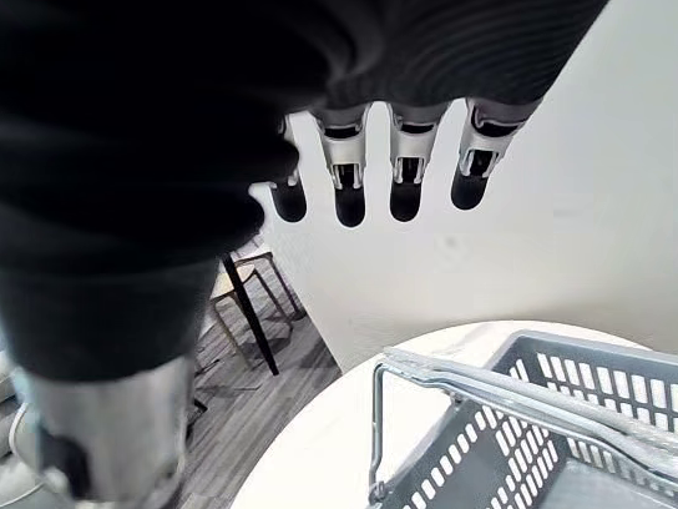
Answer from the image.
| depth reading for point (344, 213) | 20 cm |
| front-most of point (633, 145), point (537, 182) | Point (633, 145) |
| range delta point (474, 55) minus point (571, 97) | -37 cm |
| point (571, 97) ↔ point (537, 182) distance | 11 cm |
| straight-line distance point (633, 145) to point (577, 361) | 28 cm |
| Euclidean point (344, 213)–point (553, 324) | 55 cm |
